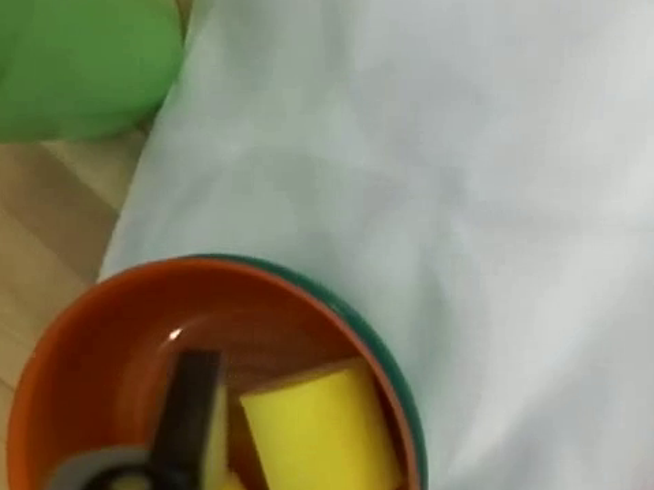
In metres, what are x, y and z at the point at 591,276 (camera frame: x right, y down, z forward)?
(0.078, 0.009, 0.297)

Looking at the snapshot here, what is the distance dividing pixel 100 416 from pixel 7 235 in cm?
7.7

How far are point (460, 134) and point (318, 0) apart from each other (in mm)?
62

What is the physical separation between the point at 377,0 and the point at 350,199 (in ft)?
0.203

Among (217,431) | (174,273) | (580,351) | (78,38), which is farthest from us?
(580,351)

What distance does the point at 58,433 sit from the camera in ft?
0.992

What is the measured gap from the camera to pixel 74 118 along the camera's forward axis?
28.2 cm

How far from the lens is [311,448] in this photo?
0.269m

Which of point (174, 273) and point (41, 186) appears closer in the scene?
point (174, 273)

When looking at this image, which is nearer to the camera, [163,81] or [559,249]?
[559,249]

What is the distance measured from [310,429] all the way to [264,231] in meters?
0.079

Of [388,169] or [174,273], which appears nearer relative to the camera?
[174,273]

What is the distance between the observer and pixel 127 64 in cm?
28.8

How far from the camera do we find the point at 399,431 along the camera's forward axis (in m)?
0.285

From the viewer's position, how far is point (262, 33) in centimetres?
32.3

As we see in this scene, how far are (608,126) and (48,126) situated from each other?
0.526 feet

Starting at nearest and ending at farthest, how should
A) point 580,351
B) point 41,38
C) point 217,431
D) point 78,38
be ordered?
1. point 217,431
2. point 41,38
3. point 78,38
4. point 580,351

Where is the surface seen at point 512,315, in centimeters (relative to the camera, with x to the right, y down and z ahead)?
(5.6, 2.2, 30.4)

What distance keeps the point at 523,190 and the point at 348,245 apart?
5.7 cm

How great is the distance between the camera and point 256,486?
0.307 m

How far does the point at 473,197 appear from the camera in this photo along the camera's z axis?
0.307m

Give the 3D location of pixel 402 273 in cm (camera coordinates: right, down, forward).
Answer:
(2.3, 0.9, 31.3)

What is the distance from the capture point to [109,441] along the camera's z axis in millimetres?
321
